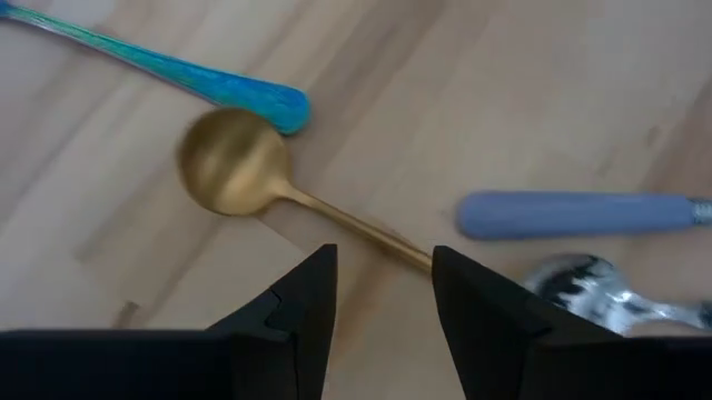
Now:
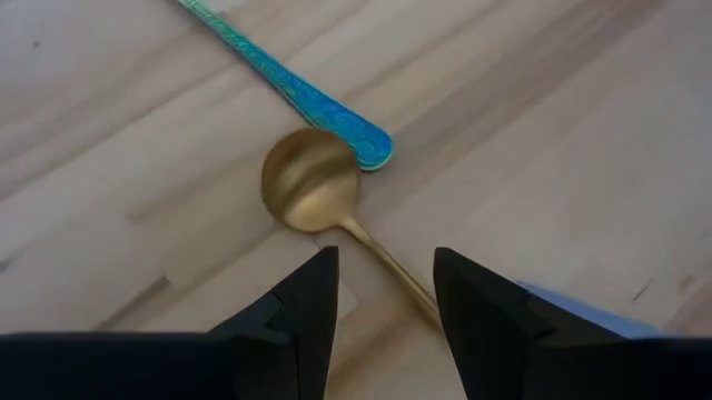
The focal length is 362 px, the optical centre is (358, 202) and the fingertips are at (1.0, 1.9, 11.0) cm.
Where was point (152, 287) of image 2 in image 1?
[122, 313]
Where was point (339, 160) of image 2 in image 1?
[257, 132]
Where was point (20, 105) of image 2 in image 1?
out of view
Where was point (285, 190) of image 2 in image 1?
[209, 180]
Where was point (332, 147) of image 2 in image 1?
[244, 122]
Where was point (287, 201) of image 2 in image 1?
[216, 190]
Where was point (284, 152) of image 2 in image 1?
[193, 142]
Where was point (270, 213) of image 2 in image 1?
[204, 207]
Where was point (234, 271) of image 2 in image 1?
[193, 275]
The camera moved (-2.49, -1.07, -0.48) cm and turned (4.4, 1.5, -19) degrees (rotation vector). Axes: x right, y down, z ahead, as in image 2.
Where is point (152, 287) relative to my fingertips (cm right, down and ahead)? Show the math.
Match in image 1: (122, 313)
Lens distortion: small
With the camera's turn undone = (122, 313) rotated by (-4.4, -1.5, 19) degrees = (75, 257)
Shift in x = 75 - 152 = -77 px
Pixels from centre = 75 - 358 = -283 px
Depth = (focal length * move right - pixels from centre * move ahead) / shift = (362 * (-2.49) - (-283) * (-0.48)) / (-77) = (-901.38 - 135.84) / (-77) = -1037.22 / (-77) = 13.5 cm
Right of the camera = (x - centre x) * depth / focal length = (152 - 358) * 13.5 / 362 = -7.7 cm
Down from the camera = (y - centre y) * depth / focal length = (287 - 202) * 13.5 / 362 = 3.2 cm
Offset = (right, down, depth) - fingertips = (-7.7, 3.2, 13.5) - (1.0, 1.9, 11.0) = (-8.7, 1.3, 2.5) cm
Is that point where the fingertips would close? no
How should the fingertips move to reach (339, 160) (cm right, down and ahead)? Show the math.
Match in image 1: (257, 132)
Lens distortion: small
With the camera's turn undone = (257, 132) rotated by (-4.4, -1.5, 19) degrees = (272, 129)
Shift in x = 272 - 339 = -67 px
Pixels from centre = 272 - 358 = -86 px
Depth = (focal length * move right - pixels from centre * move ahead) / shift = (362 * (-2.49) - (-86) * (-0.48)) / (-67) = (-901.38 - 41.28) / (-67) = -942.66 / (-67) = 14.1 cm
Right of the camera = (x - centre x) * depth / focal length = (339 - 358) * 14.1 / 362 = -0.7 cm
Down from the camera = (y - centre y) * depth / focal length = (160 - 202) * 14.1 / 362 = -1.6 cm
Offset = (right, down, depth) - fingertips = (-0.7, -1.6, 14.1) - (1.0, 1.9, 11.0) = (-1.7, -3.5, 3.1) cm
Is that point where the fingertips would close? no
